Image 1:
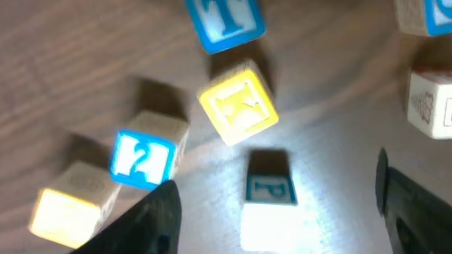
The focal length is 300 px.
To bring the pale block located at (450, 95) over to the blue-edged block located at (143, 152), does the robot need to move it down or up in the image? down
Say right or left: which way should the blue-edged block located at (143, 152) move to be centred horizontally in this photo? right
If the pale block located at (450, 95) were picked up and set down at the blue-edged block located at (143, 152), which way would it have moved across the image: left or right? left
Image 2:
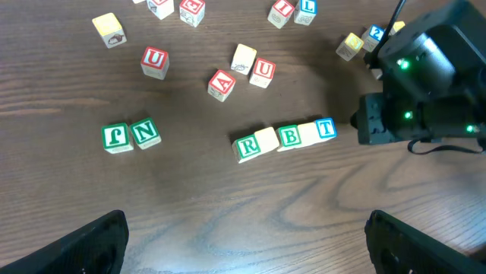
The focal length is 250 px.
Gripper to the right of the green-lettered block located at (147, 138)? Yes.
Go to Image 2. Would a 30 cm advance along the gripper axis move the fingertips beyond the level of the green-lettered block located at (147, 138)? Yes.
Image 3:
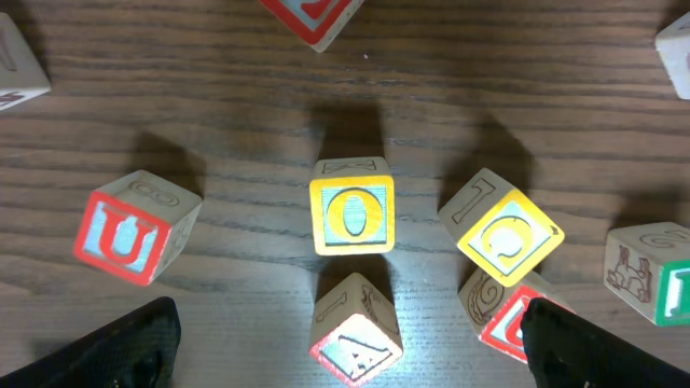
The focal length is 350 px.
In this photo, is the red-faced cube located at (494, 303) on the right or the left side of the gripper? right
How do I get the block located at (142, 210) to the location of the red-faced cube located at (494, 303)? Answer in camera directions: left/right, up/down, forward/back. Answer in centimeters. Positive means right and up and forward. (13.3, -3.9, 1.8)
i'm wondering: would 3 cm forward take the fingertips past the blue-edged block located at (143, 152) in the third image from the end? No.
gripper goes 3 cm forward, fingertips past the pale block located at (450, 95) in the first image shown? No.
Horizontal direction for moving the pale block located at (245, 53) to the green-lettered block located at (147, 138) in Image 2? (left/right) left
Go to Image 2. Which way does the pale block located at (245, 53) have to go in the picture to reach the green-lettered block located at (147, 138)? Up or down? down
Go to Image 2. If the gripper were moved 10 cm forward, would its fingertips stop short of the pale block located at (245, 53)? Yes.
